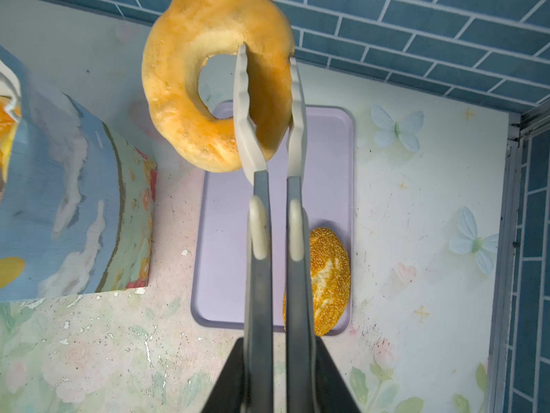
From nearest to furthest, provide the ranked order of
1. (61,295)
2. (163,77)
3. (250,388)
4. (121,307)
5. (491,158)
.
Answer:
1. (250,388)
2. (163,77)
3. (61,295)
4. (121,307)
5. (491,158)

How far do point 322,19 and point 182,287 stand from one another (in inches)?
19.47

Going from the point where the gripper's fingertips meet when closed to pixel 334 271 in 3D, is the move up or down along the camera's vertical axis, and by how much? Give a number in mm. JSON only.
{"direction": "down", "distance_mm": 37}

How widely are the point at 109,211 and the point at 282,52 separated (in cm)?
25.4

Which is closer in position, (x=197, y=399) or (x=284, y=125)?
(x=284, y=125)

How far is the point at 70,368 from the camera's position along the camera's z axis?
37.3 cm

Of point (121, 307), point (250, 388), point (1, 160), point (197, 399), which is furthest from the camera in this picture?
point (121, 307)

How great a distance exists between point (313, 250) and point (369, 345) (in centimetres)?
18.3

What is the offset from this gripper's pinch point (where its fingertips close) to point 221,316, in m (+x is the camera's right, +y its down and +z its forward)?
(-0.089, 0.119, 0.292)

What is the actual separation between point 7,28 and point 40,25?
7.0cm

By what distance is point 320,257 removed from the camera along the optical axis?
0.350 metres

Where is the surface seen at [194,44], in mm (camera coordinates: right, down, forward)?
(-49, -92, 145)

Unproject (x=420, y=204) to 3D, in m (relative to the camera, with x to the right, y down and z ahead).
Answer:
(0.267, -0.002, 0.425)

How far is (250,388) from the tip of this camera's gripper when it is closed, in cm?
3.2

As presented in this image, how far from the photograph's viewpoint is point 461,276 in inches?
15.75

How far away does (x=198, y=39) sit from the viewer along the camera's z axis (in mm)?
144

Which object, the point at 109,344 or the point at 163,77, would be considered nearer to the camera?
the point at 163,77

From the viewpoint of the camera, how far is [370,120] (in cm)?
45.8

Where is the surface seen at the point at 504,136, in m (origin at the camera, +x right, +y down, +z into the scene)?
(0.441, -0.125, 0.450)

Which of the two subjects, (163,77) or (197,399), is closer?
(163,77)

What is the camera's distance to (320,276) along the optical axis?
0.338 m

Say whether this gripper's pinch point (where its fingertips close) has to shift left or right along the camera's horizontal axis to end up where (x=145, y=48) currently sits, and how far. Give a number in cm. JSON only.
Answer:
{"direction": "left", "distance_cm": 8.0}

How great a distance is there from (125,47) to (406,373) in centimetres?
77.3

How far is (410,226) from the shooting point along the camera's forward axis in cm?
41.8

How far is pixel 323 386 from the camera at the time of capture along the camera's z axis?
6.5 cm

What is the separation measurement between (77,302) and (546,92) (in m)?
0.896

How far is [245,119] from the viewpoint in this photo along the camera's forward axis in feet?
0.369
